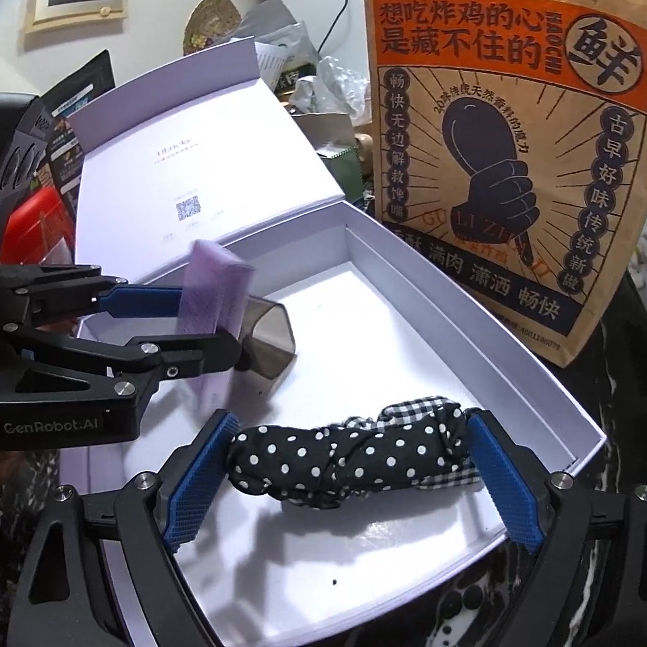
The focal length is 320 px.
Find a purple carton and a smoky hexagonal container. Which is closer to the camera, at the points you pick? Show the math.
Purple carton: pixel (212, 305), depth: about 13.8 cm
Smoky hexagonal container: pixel (268, 344), depth: about 17.9 cm
Compare the depths: 13.8 < 17.9
Closer: purple carton
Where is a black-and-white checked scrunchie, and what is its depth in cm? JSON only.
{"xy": [412, 410], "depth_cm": 14.4}
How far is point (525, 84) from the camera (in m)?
0.097
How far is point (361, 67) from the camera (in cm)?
69.2
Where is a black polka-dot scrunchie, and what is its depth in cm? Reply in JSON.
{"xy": [344, 463], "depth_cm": 9.7}
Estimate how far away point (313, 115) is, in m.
0.267
